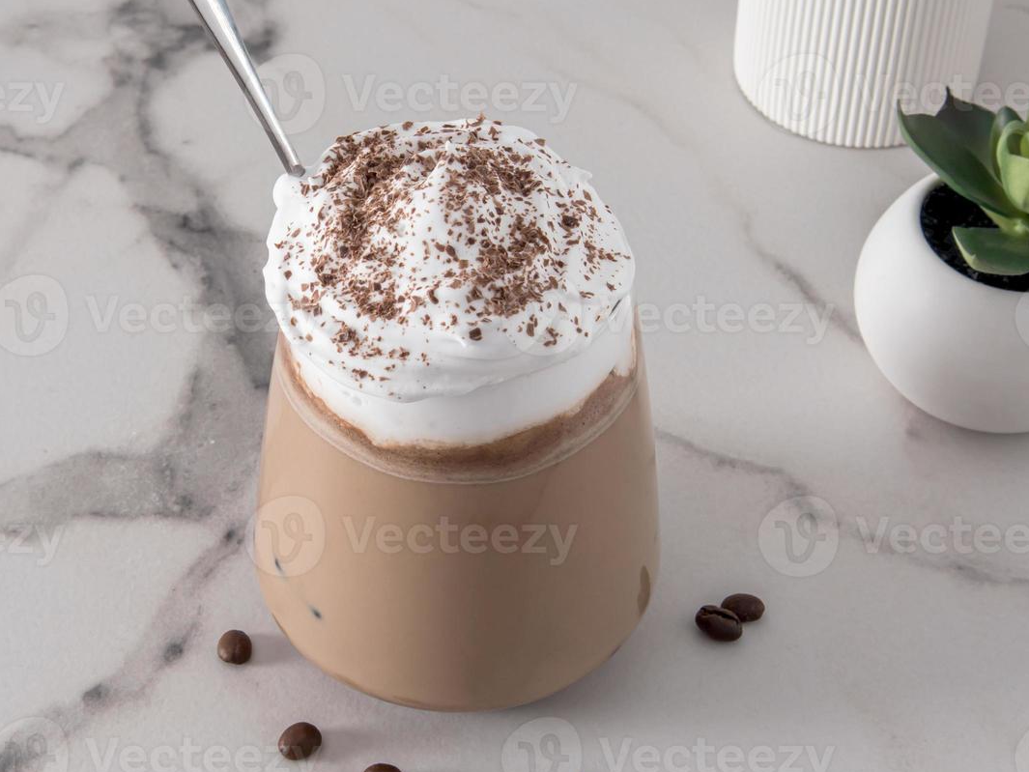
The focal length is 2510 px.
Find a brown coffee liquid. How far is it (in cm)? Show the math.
Pixel: (458, 547)
Endpoints: (257, 550), (657, 544)
Size in pixels = sqrt((657 - 257)**2 + (550 - 544)**2) = 400 px
Actual size ~ 9.2 cm
Depth = focal length * actual size / size in pixels = 2510 * 9.2 / 400 = 57.7 cm
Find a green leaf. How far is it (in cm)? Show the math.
Pixel: (958, 154)
Endpoints: (901, 111), (1013, 216)
Size in pixels = sqrt((1013 - 901)**2 + (216 - 111)**2) = 154 px
Actual size ~ 3.8 cm
Depth = focal length * actual size / size in pixels = 2510 * 3.8 / 154 = 61.9 cm
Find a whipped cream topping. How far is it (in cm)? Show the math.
Pixel: (440, 263)
Endpoints: (264, 280), (627, 246)
Size in pixels = sqrt((627 - 264)**2 + (280 - 246)**2) = 365 px
Actual size ~ 7.9 cm
Depth = focal length * actual size / size in pixels = 2510 * 7.9 / 365 = 54.3 cm
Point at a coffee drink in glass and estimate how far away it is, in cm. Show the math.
Pixel: (454, 420)
Endpoints: (437, 123), (467, 706)
Size in pixels = sqrt((467 - 437)**2 + (706 - 123)**2) = 584 px
Actual size ~ 12.9 cm
Depth = focal length * actual size / size in pixels = 2510 * 12.9 / 584 = 55.4 cm
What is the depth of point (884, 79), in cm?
71.4
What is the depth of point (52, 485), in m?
0.668
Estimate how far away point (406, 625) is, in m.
0.580
